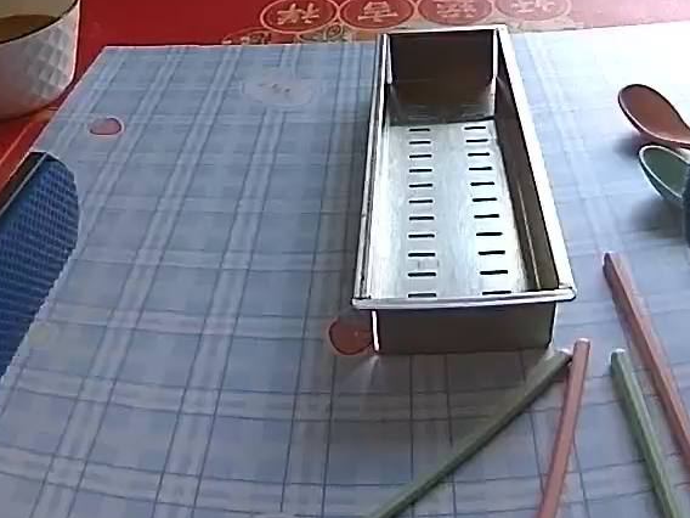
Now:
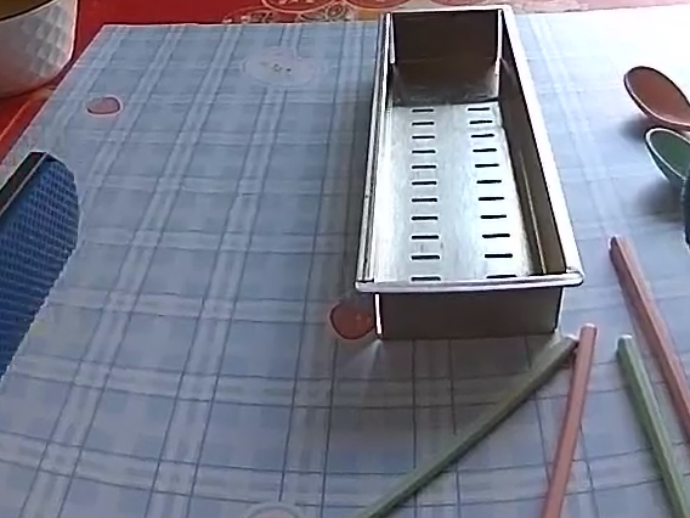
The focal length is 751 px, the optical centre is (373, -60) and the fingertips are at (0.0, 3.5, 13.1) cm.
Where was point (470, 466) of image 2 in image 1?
[466, 477]
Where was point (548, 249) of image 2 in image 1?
[542, 266]
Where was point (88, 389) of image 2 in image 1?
[92, 404]
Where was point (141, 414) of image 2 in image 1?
[145, 428]
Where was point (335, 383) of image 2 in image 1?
[335, 397]
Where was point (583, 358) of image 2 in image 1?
[577, 371]
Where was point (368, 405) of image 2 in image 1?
[367, 418]
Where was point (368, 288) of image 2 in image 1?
[365, 305]
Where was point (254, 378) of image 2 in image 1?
[255, 393]
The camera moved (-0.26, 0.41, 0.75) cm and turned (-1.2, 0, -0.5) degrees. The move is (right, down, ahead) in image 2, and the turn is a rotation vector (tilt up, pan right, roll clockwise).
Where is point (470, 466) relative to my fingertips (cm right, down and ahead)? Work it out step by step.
In image 1: (466, 477)
Lens distortion: too large to triangulate
Estimated depth ~ 23.7 cm
Right of the camera ~ 3.8 cm
Down from the camera ~ 20.4 cm
From the fingertips = (right, down, depth) - fingertips = (3.8, 20.4, 23.7) - (0.0, 3.5, 13.1) = (3.8, 16.9, 10.6) cm
Between the fingers? no
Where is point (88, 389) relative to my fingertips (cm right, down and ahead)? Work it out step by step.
In image 1: (92, 404)
Lens distortion: too large to triangulate
Estimated depth ~ 27.3 cm
Right of the camera ~ -12.7 cm
Down from the camera ~ 20.0 cm
From the fingertips = (right, down, depth) - fingertips = (-12.7, 20.0, 27.3) - (0.0, 3.5, 13.1) = (-12.7, 16.5, 14.2) cm
Between the fingers? no
